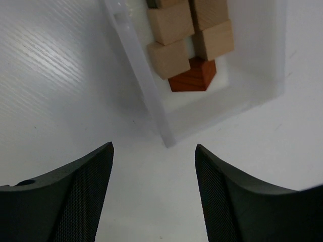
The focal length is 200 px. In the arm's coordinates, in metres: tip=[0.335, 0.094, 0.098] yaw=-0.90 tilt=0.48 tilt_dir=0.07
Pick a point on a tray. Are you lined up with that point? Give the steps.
Tray: pixel (144, 90)
Spot straight below the gripper: (134, 101)
Offset right in the picture ≈ 0.012 m
Offset up in the picture ≈ 0.012 m
Picture right, in the arm's axes = (cos(yaw), sin(yaw)) = (cos(-0.90), sin(-0.90)) = (0.622, -0.783)
Picture up, in the arm's axes = (-sin(yaw), cos(yaw)) = (0.783, 0.622)
Move = offset right * picture right + offset up * picture up = 0.012 * (0.622, -0.783) + 0.012 * (0.783, 0.622) = (0.017, -0.002) m
Goal = tip + move = (0.335, 0.094) + (0.017, -0.002) = (0.352, 0.092) m
Length of the move = sqrt(0.017^2 + (-0.002)^2) = 0.017 m
Lined up (within 0.02 m)? 0.017 < 0.02, so yes
